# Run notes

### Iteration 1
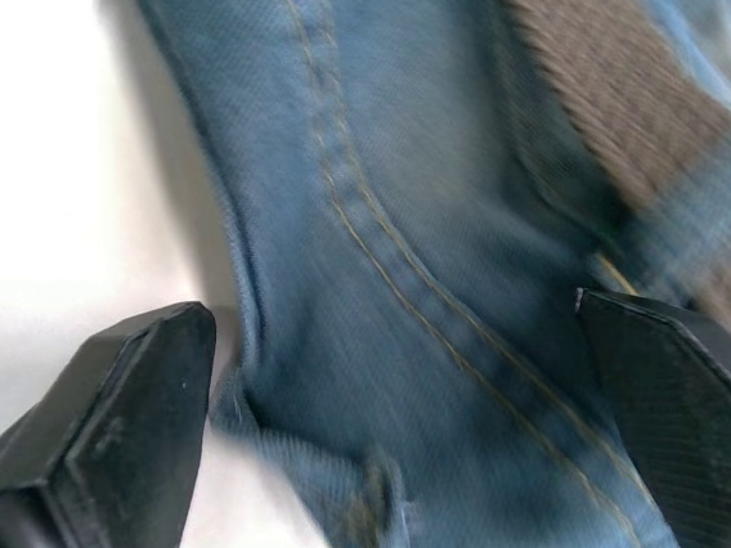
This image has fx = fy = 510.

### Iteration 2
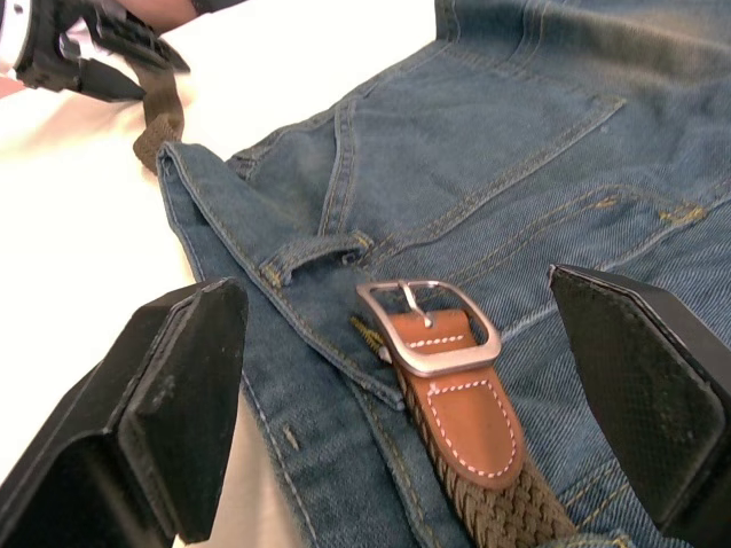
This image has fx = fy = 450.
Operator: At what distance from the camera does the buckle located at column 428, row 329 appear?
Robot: approx. 15.0 centimeters
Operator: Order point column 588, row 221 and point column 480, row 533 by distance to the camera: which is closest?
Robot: point column 480, row 533
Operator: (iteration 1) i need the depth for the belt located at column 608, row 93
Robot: approx. 11.0 centimeters
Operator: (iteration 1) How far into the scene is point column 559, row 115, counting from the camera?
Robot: approx. 11.3 centimeters
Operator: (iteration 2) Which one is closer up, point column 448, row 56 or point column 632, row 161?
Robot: point column 632, row 161
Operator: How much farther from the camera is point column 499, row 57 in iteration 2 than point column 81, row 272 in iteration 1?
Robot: 23.0 centimeters
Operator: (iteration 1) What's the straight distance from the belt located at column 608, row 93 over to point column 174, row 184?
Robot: approx. 9.6 centimeters
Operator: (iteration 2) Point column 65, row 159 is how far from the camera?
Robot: approx. 35.7 centimeters
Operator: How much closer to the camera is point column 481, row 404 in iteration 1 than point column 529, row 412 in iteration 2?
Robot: 4.8 centimeters
